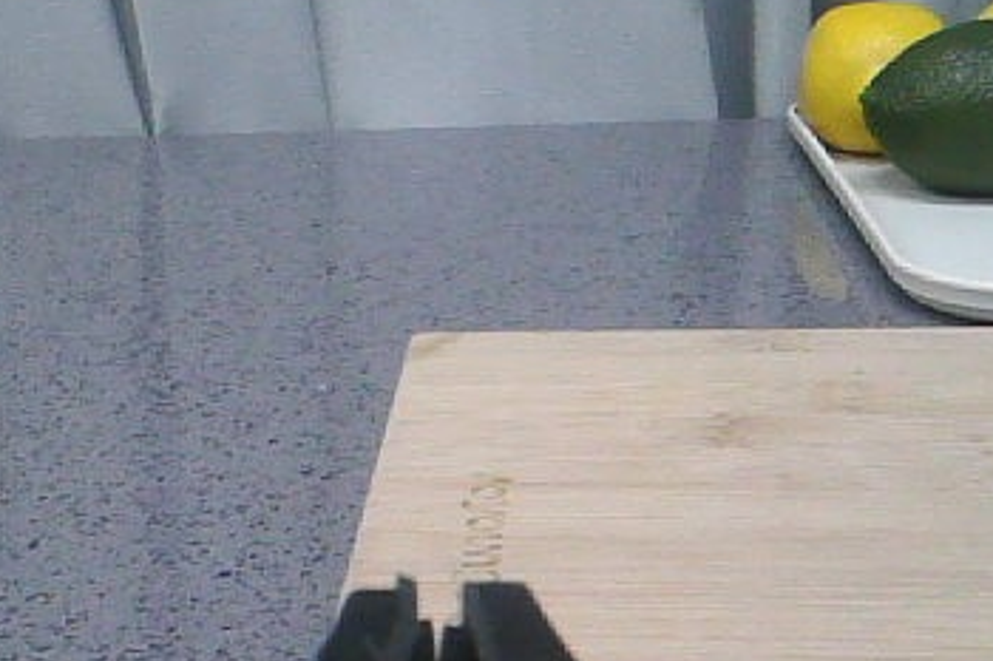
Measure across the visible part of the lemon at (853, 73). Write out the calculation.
True size ≈ 6.2 cm
Endpoints: (822, 137), (890, 0)
Apparent size = √((890 - 822)² + (137 - 0)²) = 153 px
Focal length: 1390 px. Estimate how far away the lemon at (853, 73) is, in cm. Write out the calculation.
Depth = focal length × true size / apparent size = 1390 × 6.2 / 153 = 56.3 cm
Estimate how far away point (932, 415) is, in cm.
32.5
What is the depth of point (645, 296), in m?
0.454
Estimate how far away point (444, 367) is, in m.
0.364
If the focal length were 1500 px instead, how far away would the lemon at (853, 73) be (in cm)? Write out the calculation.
Depth = focal length × true size / apparent size = 1500 × 6.2 / 153 = 60.8 cm
